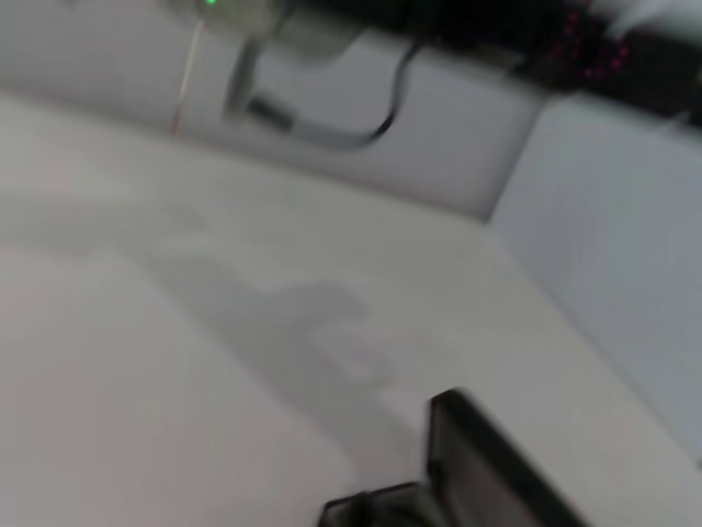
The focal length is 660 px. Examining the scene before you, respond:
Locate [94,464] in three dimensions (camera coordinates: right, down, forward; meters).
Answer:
(-0.126, 0.096, 0.322)

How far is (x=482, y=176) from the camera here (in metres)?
0.800

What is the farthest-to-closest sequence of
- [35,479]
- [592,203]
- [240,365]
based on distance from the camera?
[592,203] > [240,365] > [35,479]

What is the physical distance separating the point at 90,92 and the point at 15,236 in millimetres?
257

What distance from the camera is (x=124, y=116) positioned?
67.5 cm

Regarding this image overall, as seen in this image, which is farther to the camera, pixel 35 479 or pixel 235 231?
pixel 235 231

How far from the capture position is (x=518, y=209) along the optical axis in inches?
30.33

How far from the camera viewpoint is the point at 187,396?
1.249 ft

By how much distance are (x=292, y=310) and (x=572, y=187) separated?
351 mm

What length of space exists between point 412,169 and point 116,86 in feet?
1.080

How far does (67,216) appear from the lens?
1.621 feet

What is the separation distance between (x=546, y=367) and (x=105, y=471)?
1.162 ft

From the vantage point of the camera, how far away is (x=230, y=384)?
402 millimetres

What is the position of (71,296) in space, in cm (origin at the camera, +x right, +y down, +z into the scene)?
(-18.0, 2.0, 42.0)

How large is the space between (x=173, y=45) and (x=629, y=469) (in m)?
0.541

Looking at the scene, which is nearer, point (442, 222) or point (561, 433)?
point (561, 433)

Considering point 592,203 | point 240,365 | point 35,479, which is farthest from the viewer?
point 592,203

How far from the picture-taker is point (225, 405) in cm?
38.6

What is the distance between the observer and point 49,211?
1.615ft

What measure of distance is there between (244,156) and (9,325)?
36.1cm

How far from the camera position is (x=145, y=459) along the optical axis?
335 millimetres

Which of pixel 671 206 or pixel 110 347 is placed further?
pixel 671 206

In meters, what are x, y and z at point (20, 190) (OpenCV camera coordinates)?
(-0.252, -0.056, 0.500)
